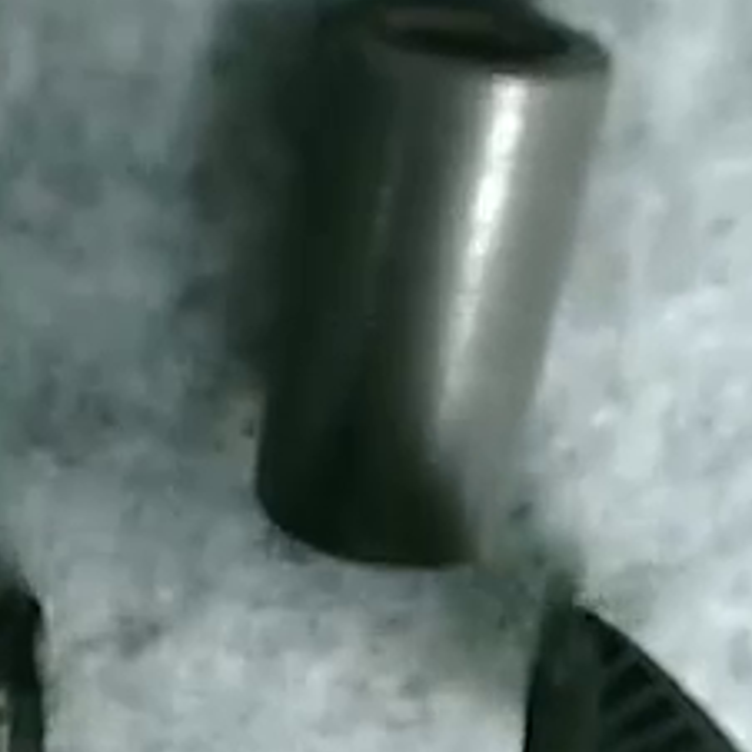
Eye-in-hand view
Q1. Determine whether the lone sleeve at (427, 281) is narrower than 7.8 mm.
A1. No.

Q2. what length is the lone sleeve at (427, 281)
In millimeters, please. Roughly is fine.
A2. 40 mm.

Q3. Depth to the lone sleeve at (427, 281), please. In millimeters, please. Roughly is fine.
A3. 100 mm.

